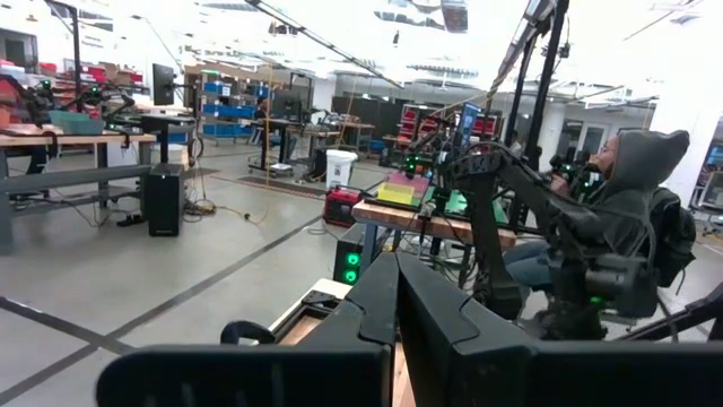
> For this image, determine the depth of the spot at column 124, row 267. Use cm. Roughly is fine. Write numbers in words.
Two hundred seventy-one centimetres
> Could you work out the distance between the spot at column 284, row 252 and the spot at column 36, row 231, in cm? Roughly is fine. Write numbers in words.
Two hundred nine centimetres
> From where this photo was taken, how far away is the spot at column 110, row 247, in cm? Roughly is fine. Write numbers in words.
Two hundred ninety-nine centimetres
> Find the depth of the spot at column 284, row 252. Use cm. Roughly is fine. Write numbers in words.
Three hundred thirty-one centimetres
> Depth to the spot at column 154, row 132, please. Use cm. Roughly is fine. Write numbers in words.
Three hundred seventy-seven centimetres
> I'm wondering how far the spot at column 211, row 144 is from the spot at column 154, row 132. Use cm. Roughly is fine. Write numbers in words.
Two hundred thirty-two centimetres
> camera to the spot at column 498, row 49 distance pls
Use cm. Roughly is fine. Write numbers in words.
Four hundred eighty-six centimetres
